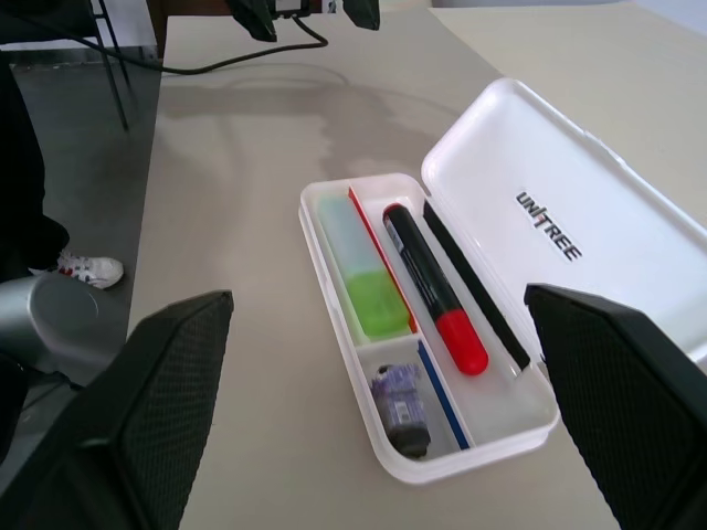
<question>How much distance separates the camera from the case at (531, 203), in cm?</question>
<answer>25.6 cm.</answer>
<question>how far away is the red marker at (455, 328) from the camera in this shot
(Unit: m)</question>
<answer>0.233 m.</answer>
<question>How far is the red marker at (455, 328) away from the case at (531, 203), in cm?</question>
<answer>9.0 cm.</answer>
